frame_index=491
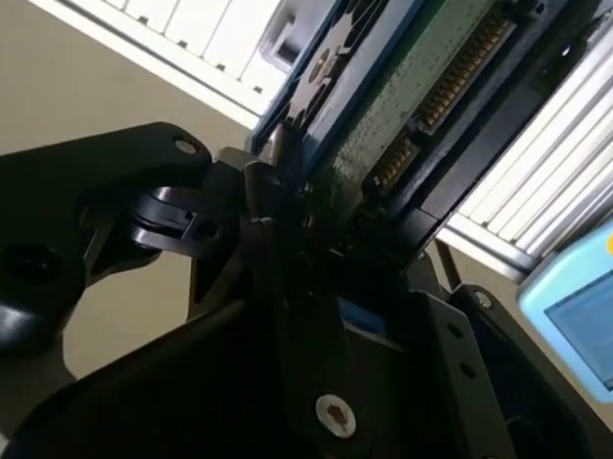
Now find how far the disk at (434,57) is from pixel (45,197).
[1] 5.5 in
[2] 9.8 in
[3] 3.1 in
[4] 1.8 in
3

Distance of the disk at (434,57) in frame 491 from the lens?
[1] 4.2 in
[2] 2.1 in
1

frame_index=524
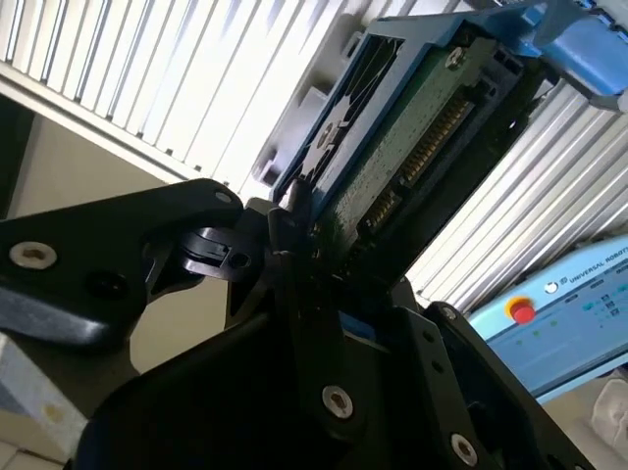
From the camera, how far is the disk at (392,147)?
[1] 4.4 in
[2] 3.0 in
1

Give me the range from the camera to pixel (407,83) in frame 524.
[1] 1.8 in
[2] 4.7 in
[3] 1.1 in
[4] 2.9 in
2

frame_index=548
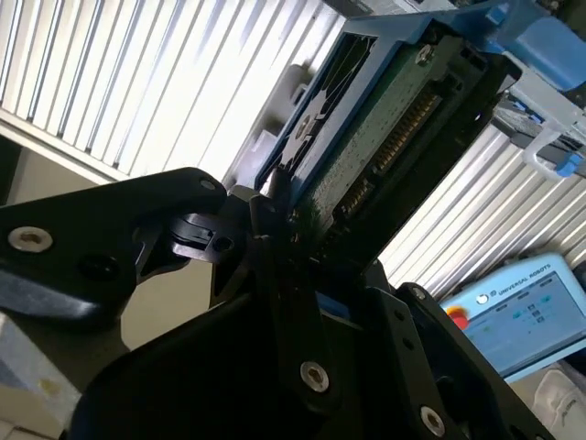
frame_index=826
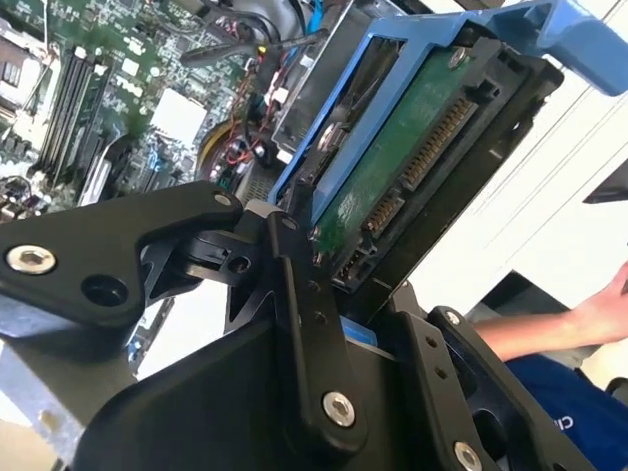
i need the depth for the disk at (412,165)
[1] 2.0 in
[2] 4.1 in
2

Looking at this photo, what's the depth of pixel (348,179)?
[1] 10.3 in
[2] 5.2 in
2

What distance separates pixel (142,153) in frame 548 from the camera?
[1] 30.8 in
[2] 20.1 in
2

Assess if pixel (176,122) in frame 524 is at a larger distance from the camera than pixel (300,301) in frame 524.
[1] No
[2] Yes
2

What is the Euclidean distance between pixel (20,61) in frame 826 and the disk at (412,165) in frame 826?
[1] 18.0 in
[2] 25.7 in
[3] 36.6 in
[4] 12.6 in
1

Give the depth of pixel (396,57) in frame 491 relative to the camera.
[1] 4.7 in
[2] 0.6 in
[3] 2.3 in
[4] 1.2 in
1

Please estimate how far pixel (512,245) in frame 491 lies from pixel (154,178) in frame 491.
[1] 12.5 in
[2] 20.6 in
2

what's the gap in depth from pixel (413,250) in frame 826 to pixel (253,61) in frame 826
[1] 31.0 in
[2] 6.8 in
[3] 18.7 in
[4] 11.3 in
4

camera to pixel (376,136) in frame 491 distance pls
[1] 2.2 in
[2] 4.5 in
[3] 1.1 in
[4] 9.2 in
2

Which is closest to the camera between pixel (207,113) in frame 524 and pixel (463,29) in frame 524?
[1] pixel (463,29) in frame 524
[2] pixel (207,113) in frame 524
1

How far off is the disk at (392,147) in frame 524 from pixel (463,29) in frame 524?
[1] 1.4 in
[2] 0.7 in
1

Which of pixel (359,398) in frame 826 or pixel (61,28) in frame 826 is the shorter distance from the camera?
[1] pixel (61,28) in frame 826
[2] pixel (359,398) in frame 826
2

